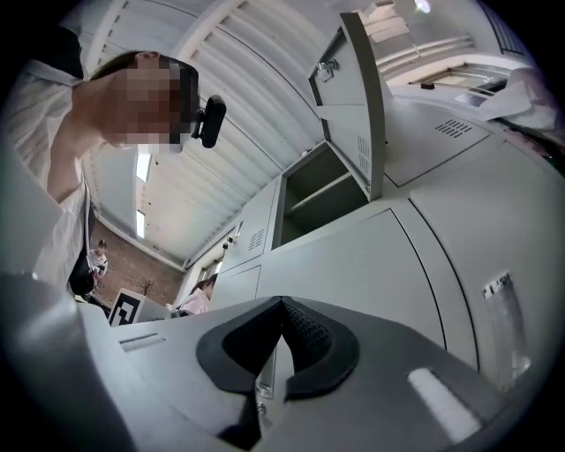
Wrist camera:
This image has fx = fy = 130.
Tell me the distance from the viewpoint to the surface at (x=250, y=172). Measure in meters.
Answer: around 1.659 m
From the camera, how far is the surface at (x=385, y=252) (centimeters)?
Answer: around 14.0 cm
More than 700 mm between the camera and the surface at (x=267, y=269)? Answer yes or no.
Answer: no
